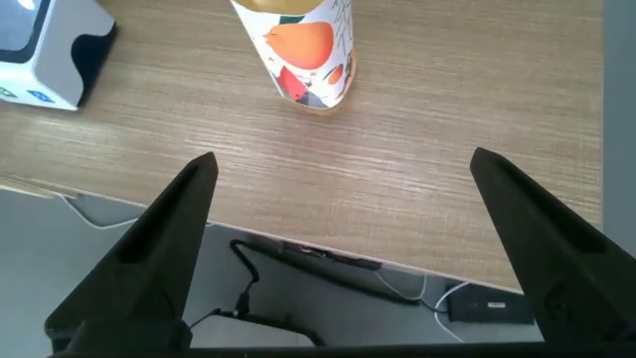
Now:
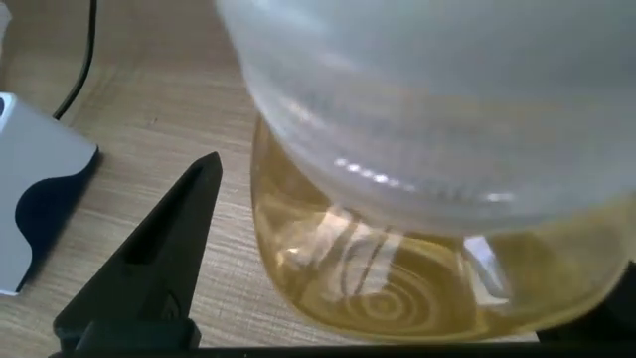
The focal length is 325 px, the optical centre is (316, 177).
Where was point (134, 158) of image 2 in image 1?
[142, 28]
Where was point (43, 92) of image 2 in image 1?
out of view
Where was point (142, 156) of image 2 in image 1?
[147, 27]
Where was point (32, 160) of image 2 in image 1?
[77, 17]
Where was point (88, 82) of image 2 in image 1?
out of view
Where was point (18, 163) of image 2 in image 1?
[70, 17]
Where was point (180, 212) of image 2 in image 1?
on the gripper
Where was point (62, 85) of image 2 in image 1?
out of view
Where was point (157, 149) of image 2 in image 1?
[157, 22]
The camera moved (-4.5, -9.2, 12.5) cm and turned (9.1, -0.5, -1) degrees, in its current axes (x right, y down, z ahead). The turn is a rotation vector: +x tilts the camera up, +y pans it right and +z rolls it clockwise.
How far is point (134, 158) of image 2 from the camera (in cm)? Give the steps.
Same point in image 1: (142, 28)
Lens distortion: small
Corrected for the turn = (142, 28) rotated by (-9.1, 0.5, 1) degrees = (157, 84)
Disparity in y = 84 − 158 = -74 px
Pixels from centre = 84 − 177 = -93 px
Depth = (focal length × move down − pixels from centre × move ahead) ÷ disparity = (325 × (-9.2) − (-93) × 12.5) ÷ (-74) = (-2990 − (-1162.5)) ÷ (-74) = -1827.5 ÷ (-74) = 24.7 cm
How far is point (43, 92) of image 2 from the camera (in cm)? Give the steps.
Same point in image 1: out of view, so can't triangulate
Estimated depth ≈ 29.2 cm
